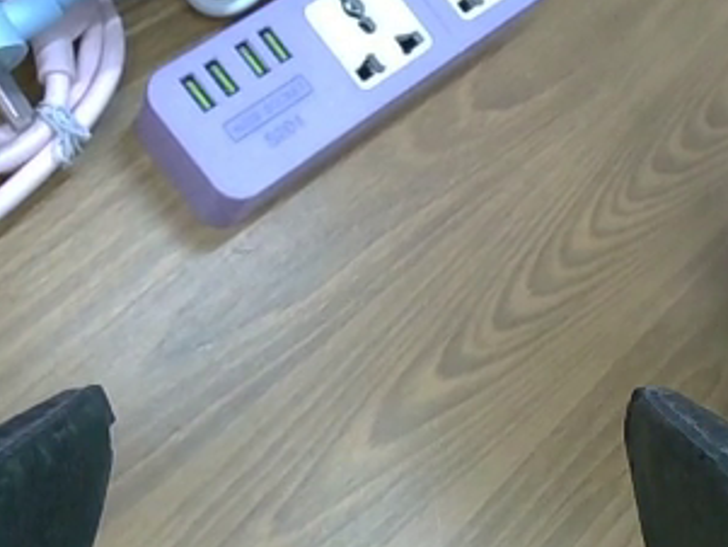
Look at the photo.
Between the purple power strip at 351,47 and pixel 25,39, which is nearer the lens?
Pixel 25,39.
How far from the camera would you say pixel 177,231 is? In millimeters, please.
314 mm.
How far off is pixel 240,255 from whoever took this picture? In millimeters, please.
319 mm.
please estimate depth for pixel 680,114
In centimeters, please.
40.8 cm.
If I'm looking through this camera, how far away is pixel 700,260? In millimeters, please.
390 mm.
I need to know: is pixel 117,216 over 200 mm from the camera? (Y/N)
Y.
